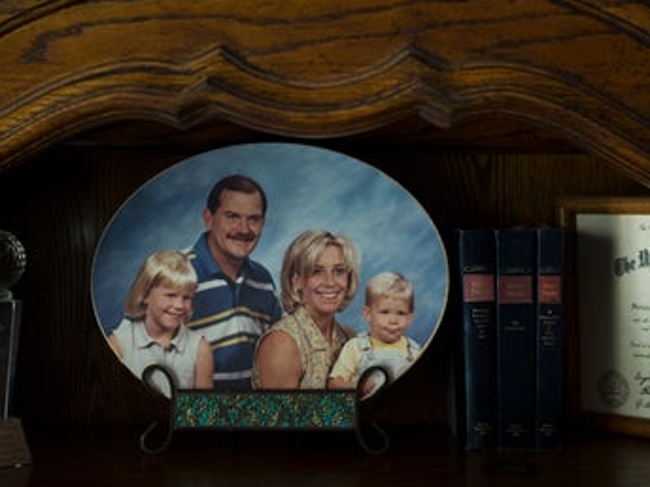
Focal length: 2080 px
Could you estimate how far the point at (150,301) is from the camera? 2.34 metres
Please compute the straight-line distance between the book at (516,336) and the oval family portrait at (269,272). 0.29 metres
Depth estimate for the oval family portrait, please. 2.35 metres
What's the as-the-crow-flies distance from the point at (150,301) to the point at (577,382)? 0.50 metres
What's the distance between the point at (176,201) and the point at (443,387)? 0.39 metres
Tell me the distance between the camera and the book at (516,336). 2.30 metres
